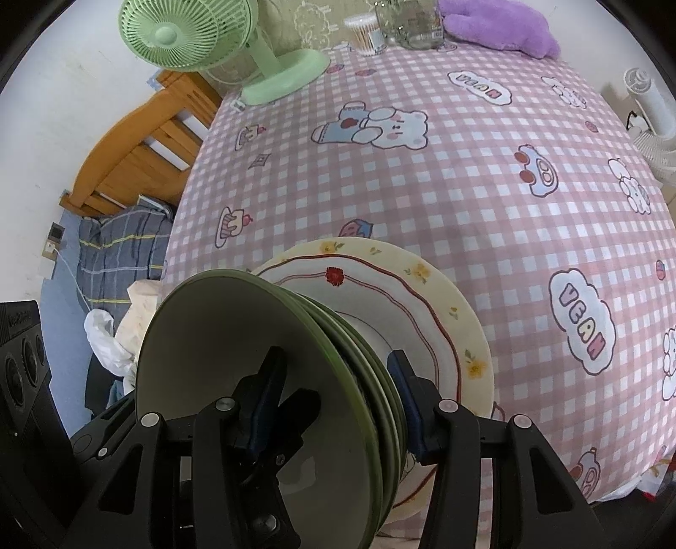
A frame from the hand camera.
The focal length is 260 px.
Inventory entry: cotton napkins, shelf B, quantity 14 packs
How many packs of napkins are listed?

The entry lists 14 packs of cotton napkins.

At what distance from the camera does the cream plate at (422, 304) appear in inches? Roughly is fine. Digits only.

5

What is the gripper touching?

A stack of green-rimmed dishes

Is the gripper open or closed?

Partly open, around the dishes

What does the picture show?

A black gripper is at a stack of green-rimmed dishes above a floral-rimmed plate on a checked tablecloth, with a green fan and a purple plush item at the back of the table.

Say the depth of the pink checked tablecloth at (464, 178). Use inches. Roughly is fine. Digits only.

8

